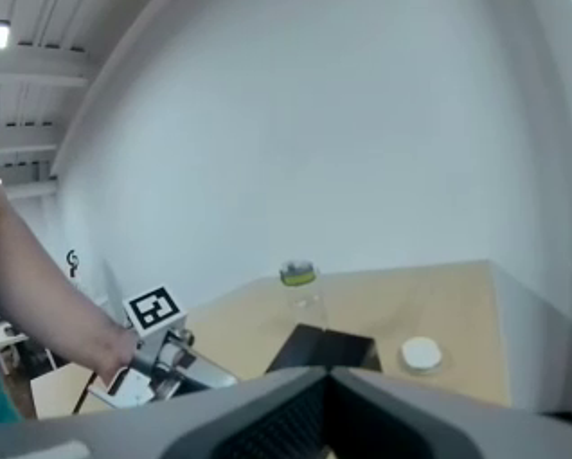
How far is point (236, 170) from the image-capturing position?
4.139 feet

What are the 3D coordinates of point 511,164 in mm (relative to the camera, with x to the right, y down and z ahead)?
(640, -196, 617)

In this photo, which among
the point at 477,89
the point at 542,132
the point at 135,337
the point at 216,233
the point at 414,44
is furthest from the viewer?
the point at 216,233

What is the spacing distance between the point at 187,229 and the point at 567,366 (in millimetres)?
1872

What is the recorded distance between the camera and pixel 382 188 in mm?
872

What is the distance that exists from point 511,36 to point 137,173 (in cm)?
214.1

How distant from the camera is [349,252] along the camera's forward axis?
98.6 cm

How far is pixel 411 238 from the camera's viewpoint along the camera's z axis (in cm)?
83.8

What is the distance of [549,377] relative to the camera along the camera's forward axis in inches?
24.15

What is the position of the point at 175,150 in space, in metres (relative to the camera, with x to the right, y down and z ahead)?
(-0.642, -0.454, 1.526)

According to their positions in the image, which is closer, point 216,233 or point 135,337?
point 135,337

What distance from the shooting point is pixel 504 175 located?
634 mm

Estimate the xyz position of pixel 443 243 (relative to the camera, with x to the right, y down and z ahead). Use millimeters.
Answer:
(497, 44, 775)

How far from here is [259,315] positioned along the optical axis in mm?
731

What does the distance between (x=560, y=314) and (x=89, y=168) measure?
3.519m

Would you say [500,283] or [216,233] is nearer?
[500,283]

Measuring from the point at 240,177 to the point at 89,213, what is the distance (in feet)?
7.766

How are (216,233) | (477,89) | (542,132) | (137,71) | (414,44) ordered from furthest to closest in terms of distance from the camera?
(137,71) → (216,233) → (414,44) → (477,89) → (542,132)

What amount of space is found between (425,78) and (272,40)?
661mm

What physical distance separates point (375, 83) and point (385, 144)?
21.4cm

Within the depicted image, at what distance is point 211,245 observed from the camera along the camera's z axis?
146.8 centimetres

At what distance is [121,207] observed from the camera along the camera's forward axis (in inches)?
83.13

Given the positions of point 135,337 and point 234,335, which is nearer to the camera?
point 135,337
